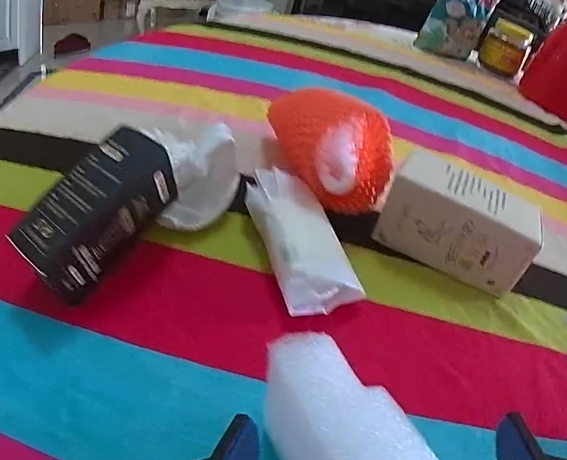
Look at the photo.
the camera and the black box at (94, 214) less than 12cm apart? No
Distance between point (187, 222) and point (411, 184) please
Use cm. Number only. 13.2
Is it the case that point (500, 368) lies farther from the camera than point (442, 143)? No
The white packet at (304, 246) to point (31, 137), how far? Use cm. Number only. 26.6
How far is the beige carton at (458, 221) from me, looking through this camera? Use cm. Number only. 24.1
